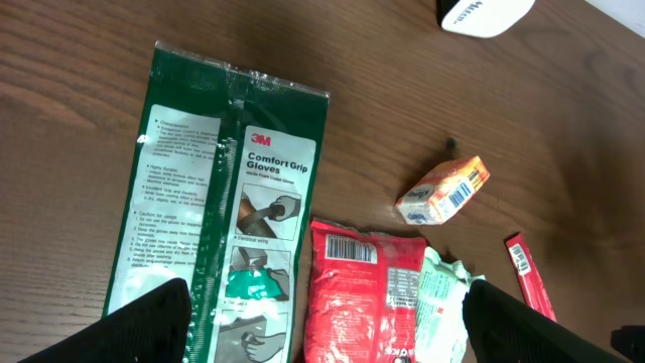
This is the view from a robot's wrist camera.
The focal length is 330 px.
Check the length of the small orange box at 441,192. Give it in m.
About 0.086 meters.
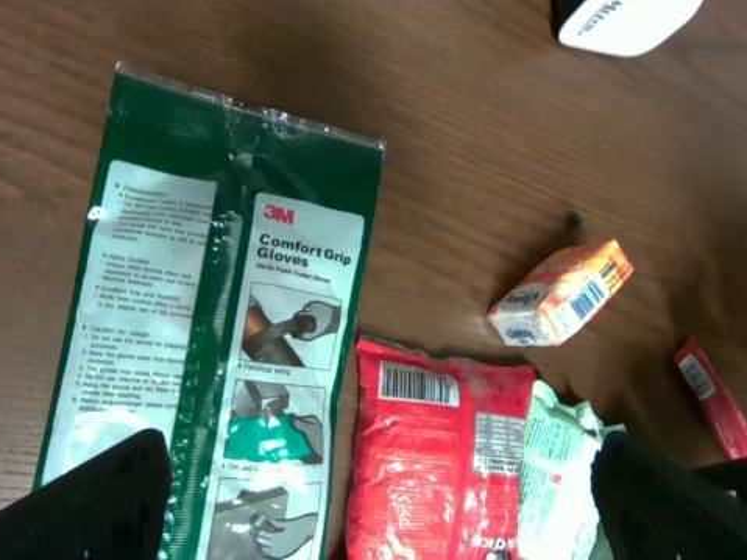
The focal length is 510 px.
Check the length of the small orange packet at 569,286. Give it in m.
About 0.087 meters.
